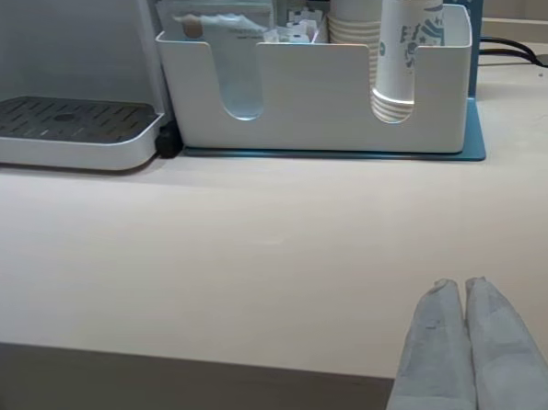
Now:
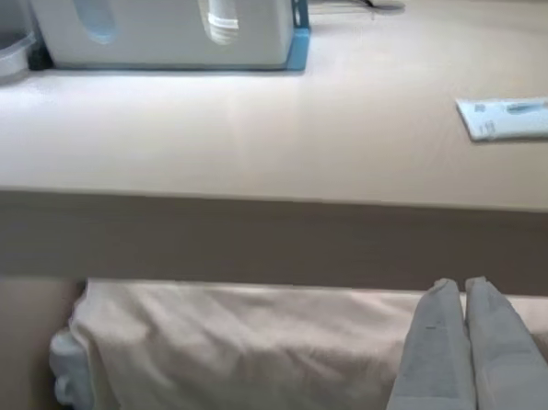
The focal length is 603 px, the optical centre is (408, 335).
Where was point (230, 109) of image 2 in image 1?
[410, 221]
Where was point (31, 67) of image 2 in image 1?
[159, 153]
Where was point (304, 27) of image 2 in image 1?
[471, 95]
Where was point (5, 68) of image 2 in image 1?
[128, 158]
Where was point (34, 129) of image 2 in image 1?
[171, 248]
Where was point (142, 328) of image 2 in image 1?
out of view
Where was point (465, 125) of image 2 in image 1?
out of view
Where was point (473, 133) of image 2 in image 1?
out of view
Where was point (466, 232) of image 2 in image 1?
out of view
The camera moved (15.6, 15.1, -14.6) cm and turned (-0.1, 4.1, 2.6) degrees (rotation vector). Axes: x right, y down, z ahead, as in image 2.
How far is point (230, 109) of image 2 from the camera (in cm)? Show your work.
In image 1: (410, 221)
Lens distortion: small
Without the rotation = (410, 221) rotated by (0.1, -4.1, -2.6) degrees = (362, 221)
Parallax in x = 362 − 230 = 132 px
Pixels from centre = 362 − 408 = -46 px
Depth = (focal length × move right − pixels from centre × move ahead) ÷ parallax = (603 × 15.6 − (-46) × (-14.6)) ÷ 132 = (9406.8 − 671.6) ÷ 132 = 8735.2 ÷ 132 = 66.2 cm
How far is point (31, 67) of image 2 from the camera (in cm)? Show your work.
In image 1: (159, 153)
Lens distortion: small
Without the rotation = (159, 153) rotated by (0.1, -4.1, -2.6) degrees = (98, 159)
Parallax in y = 159 − 67 = 92 px
Pixels from centre = 159 − 335 = -176 px
Depth = (focal length × move down − pixels from centre × move ahead) ÷ parallax = (603 × 15.1 − (-176) × (-14.6)) ÷ 92 = (9105.3 − 2569.6) ÷ 92 = 6535.7 ÷ 92 = 71.0 cm
